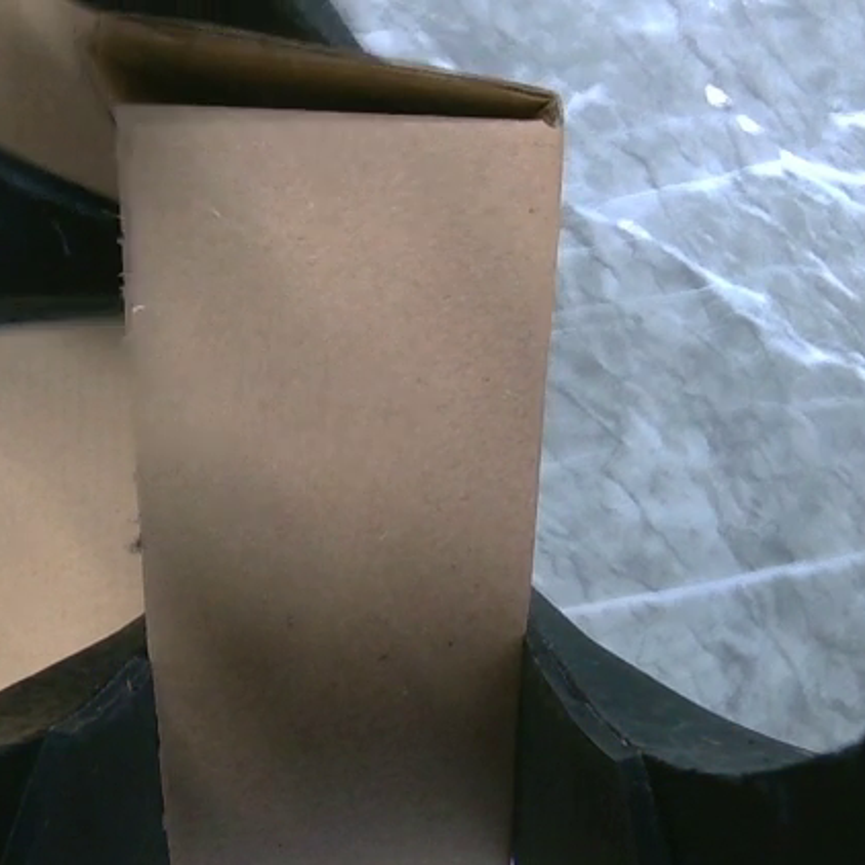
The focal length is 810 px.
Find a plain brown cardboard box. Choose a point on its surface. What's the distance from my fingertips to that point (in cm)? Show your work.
Where the fingertips would meet: pixel (357, 587), depth ~ 14.9 cm
Plain brown cardboard box: pixel (341, 265), depth ~ 9.0 cm
Ahead = object depth - fingertip depth = 9.0 - 14.9 = -5.9 cm
Right of the fingertips ~ 0.0 cm
Down from the fingertips ~ -4.3 cm
Total distance = sqrt(ahead**2 + right**2 + down**2) = sqrt((-5.9)**2 + 0.0**2 + (-4.3)**2) = 7.3 cm
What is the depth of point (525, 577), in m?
0.105
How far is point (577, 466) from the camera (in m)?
0.210
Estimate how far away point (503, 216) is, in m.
0.092
